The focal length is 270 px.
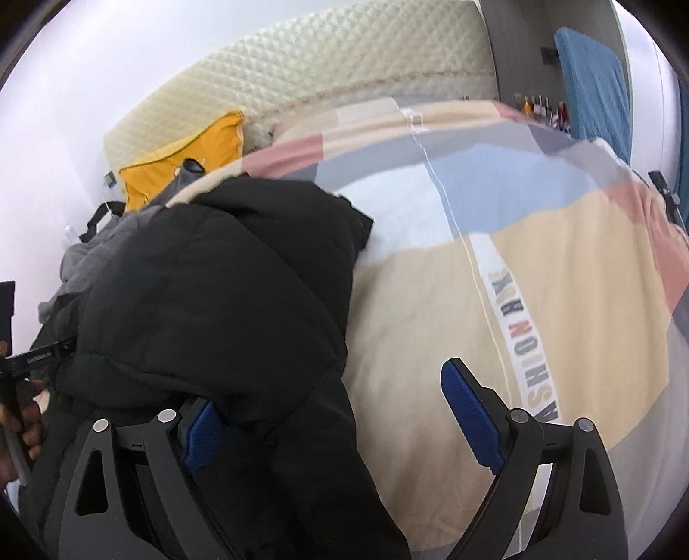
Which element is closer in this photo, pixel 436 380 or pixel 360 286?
pixel 436 380

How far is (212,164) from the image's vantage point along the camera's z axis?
2.281 ft

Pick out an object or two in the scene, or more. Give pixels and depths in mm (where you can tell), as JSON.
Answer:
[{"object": "blue cloth", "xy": [594, 86]}, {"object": "jacket", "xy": [215, 292]}, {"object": "patchwork duvet", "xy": [431, 310], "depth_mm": 192}]

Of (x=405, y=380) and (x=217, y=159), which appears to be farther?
(x=217, y=159)

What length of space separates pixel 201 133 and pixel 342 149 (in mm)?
613

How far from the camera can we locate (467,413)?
0.271ft

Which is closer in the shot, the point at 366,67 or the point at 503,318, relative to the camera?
the point at 503,318

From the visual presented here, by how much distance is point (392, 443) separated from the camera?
131 mm

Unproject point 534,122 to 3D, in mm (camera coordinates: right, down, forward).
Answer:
(472, -404, 423)

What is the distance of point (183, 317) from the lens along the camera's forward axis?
0.338ft

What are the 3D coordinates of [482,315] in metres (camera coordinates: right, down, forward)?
(0.103, 0.021, 0.176)

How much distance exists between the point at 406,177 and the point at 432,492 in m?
0.34

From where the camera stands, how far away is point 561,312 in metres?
0.15

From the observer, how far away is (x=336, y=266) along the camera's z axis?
0.569ft

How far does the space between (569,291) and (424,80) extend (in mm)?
904

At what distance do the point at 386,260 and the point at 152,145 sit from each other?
116.9cm

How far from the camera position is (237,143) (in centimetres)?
74.4

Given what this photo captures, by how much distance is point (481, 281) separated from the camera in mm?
198
